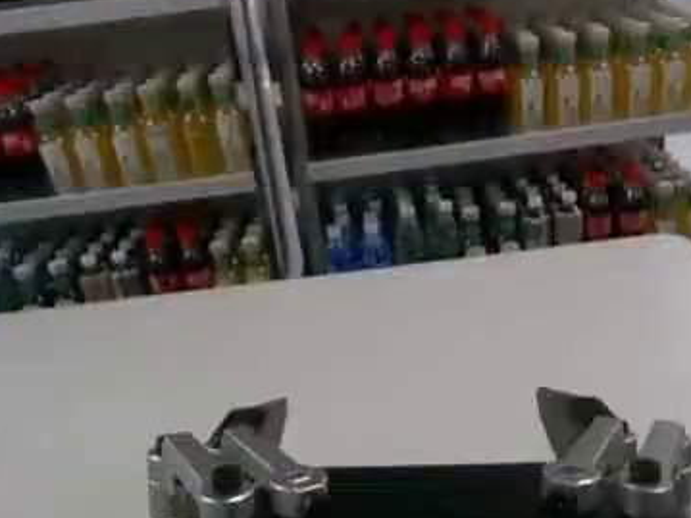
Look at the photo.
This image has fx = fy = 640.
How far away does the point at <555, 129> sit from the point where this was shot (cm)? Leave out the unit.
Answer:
131
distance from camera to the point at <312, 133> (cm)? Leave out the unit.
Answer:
135
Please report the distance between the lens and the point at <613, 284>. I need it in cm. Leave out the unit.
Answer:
56
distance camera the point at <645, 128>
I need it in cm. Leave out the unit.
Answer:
129
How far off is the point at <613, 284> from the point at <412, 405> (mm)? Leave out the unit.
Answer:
243
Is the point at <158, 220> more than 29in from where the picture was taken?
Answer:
yes
